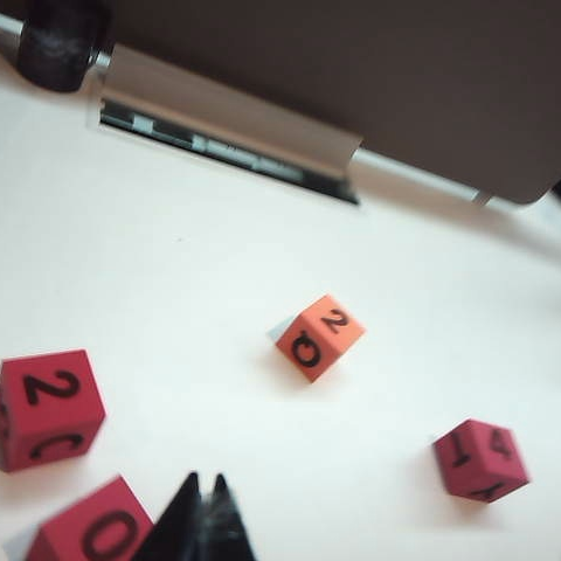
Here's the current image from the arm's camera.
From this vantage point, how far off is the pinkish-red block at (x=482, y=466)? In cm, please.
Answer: Looks like 44.8 centimeters.
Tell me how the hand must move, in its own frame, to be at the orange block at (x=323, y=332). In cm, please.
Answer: It's 6.5 centimeters right, 18.6 centimeters down and 32.2 centimeters forward in the gripper's frame.
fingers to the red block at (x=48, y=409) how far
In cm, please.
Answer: It's 24.7 centimeters.
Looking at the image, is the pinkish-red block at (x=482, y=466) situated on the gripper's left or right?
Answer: right
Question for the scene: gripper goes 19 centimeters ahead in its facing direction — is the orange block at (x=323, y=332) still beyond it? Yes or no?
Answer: yes
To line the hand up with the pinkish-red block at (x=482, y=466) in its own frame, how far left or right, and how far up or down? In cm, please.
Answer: Shift 19.6 centimeters right and 27.4 centimeters down.
